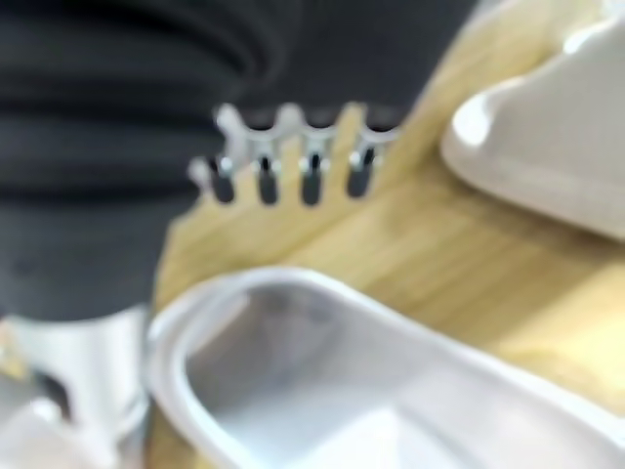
Operator: Which is the more distant of pixel <28, 440> and pixel <378, 79>? Reply in plain English.
Robot: Between pixel <28, 440> and pixel <378, 79>, the object deeper in the scene is pixel <28, 440>.
Operator: Of pixel <310, 445> and pixel <100, 281>, which has the smaller depth? Reply in plain English.
Robot: In this photo, of pixel <310, 445> and pixel <100, 281>, the one closer to the camera is pixel <100, 281>.
Operator: Could you work out the distance between pixel <310, 445> and pixel <100, 281>? Reply in plain English.
Robot: Straight-line distance, pixel <310, 445> to pixel <100, 281>: 14.3 cm.
Operator: Camera-to-pixel <255, 359> range? Reply in plain English.
Robot: Looking through the camera, pixel <255, 359> is about 17.9 cm away.
Operator: What distance separates pixel <446, 444> from the camera? Reply in plain English.
Robot: Relative to the camera, pixel <446, 444> sits at a depth of 14.5 cm.
Operator: Quick sanity check: pixel <318, 412> more than 8 cm out from the camera? Answer yes or no.
Robot: Yes.
